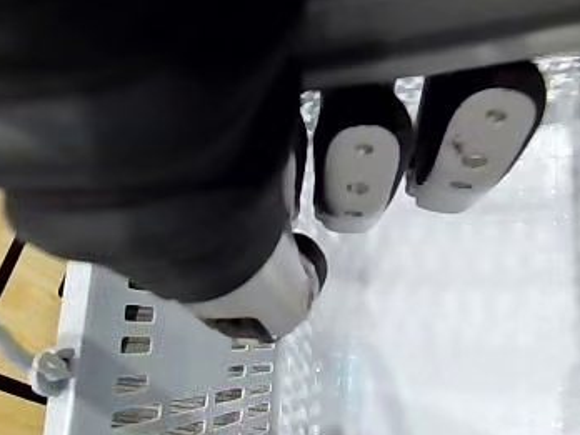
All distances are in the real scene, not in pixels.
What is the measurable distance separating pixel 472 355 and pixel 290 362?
115mm

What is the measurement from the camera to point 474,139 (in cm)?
9.2

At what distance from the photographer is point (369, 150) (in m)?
0.094

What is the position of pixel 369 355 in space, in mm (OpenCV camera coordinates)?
(51, 90, 328)

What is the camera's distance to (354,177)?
0.101 m

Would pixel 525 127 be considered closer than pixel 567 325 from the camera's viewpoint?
Yes

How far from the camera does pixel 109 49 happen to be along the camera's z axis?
0.044 m

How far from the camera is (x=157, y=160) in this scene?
0.052m

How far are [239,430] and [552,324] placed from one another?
19.4cm

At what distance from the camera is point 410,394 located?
31.6 cm

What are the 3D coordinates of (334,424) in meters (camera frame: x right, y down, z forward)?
(0.029, 0.136, 0.326)

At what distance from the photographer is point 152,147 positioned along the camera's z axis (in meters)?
0.051

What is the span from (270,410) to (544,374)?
168 mm

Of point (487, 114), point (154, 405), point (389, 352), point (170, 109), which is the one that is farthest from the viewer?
point (389, 352)

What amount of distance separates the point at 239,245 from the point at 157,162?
0.021 m

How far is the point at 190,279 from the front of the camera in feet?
0.238

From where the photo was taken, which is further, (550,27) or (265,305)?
(265,305)

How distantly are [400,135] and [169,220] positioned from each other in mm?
49

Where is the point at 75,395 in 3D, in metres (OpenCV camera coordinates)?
(-0.084, 0.070, 0.190)

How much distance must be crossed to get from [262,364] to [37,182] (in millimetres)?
289

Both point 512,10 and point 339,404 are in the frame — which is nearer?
point 512,10

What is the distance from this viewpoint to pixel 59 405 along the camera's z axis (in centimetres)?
19.0

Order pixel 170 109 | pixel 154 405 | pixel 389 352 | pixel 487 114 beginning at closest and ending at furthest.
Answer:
pixel 170 109 → pixel 487 114 → pixel 154 405 → pixel 389 352
